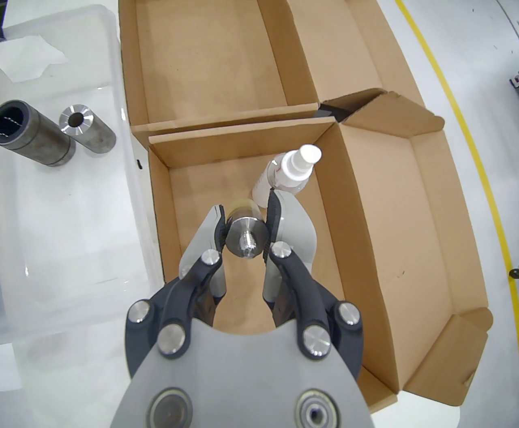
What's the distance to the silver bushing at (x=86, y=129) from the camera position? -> Maybe 20.1 cm.
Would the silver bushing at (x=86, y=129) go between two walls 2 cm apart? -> no
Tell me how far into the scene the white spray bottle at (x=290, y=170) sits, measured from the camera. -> 15.1 cm.
